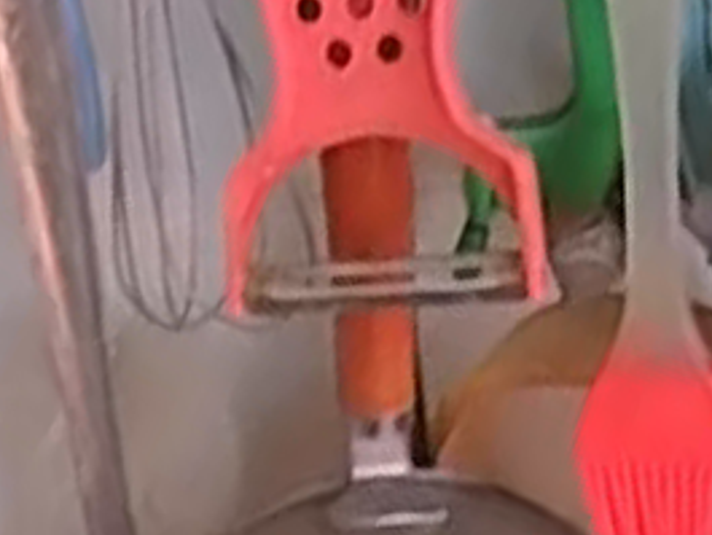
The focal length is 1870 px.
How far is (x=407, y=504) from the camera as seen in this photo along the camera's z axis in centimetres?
35.2

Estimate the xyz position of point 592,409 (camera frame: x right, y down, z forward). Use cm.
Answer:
(4.3, 2.6, 33.8)

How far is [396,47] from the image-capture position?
1.022 ft

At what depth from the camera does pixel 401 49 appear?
31.1cm

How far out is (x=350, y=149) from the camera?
0.33m

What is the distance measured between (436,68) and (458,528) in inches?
3.68

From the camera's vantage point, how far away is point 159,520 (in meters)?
0.39

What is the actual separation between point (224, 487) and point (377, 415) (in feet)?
0.20

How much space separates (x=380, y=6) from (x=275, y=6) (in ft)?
0.06

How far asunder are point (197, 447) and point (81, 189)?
2.98 inches

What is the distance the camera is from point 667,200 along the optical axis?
0.32 m

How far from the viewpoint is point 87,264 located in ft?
1.14

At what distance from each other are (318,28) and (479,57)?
0.11 m

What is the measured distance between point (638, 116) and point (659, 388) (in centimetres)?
4.9

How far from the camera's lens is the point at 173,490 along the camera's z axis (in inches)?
15.31

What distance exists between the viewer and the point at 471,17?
1.342ft

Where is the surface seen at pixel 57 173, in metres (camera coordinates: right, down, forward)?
(-0.054, -0.017, 0.338)

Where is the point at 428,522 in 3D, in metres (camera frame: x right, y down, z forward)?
(0.014, 0.047, 0.350)
